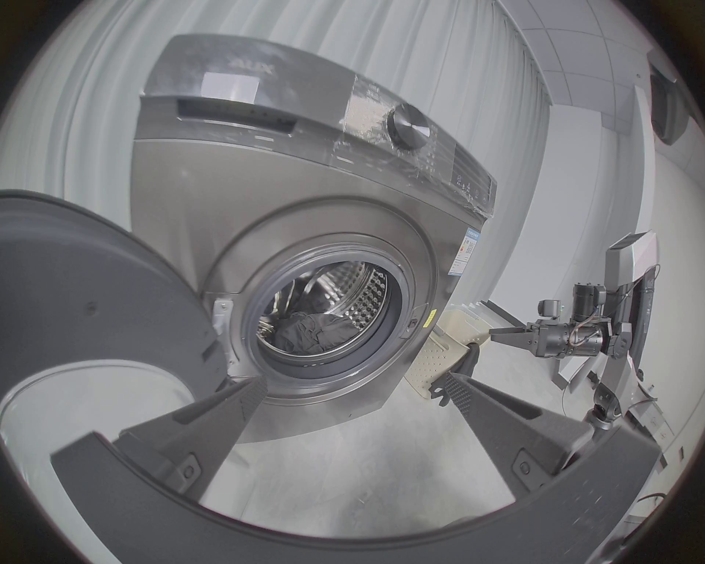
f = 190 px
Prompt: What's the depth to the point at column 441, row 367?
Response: Approx. 27.2 inches.

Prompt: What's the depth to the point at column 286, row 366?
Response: Approx. 15.4 inches.

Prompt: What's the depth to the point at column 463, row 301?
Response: Approx. 71.8 inches.

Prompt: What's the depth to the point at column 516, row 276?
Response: Approx. 72.9 inches.

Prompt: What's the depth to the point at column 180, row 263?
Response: Approx. 6.8 inches.

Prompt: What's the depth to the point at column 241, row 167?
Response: Approx. 6.2 inches.

